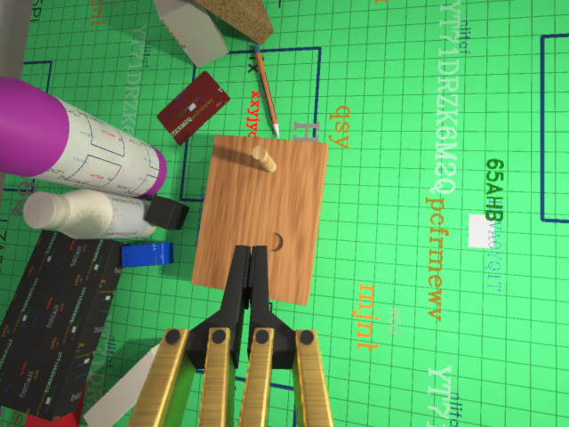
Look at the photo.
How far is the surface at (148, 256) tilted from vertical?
90°.
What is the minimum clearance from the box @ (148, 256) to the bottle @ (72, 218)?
8 mm.
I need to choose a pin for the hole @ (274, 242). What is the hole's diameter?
18 mm.
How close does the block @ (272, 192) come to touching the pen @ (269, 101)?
14 mm.
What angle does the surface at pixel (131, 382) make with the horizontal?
0°.
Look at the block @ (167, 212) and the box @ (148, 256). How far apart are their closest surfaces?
17 mm.
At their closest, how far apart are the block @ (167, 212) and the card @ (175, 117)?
68 mm.
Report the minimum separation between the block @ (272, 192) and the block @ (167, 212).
38 mm.
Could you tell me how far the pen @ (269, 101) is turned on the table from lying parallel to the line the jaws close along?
75°.
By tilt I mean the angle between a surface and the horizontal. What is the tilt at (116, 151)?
90°.
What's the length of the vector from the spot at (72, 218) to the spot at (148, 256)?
88 mm.
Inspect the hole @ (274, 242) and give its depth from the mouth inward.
4 mm.
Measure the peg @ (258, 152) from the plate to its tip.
45 mm.
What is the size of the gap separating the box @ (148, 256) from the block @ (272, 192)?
47 mm.
